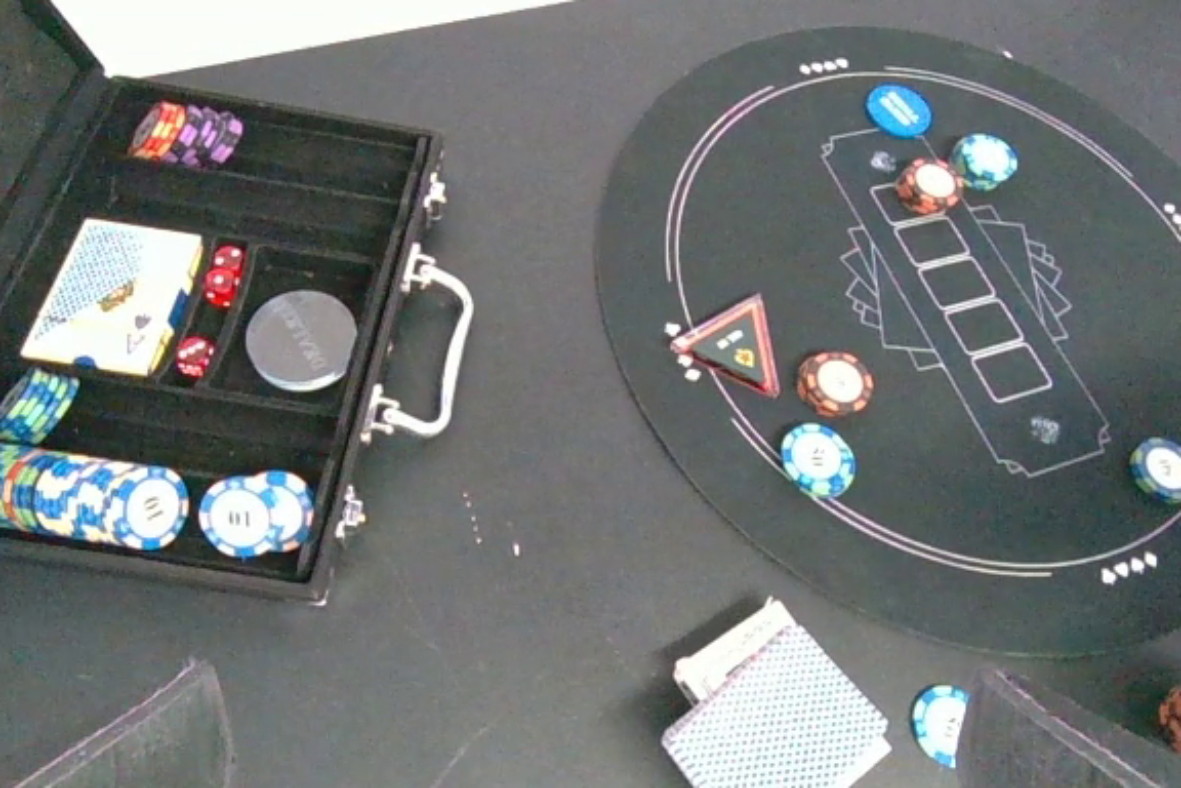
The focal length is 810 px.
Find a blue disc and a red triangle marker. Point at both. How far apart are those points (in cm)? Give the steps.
Blue disc: at (899, 107), depth ≈ 59.5 cm
Red triangle marker: at (735, 343), depth ≈ 49.1 cm
Offset in the image plane ≈ 23.6 cm
Depth offset = 59.5 - 49.1 = 10.4 cm
Total distance = sqrt(offset in the image plane^2 + depth offset^2) = sqrt(23.6^2 + 10.4^2) = 25.8 cm
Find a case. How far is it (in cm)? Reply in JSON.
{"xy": [329, 200], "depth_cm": 48.2}
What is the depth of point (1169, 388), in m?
0.522
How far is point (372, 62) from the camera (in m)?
0.564
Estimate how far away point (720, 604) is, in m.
0.431
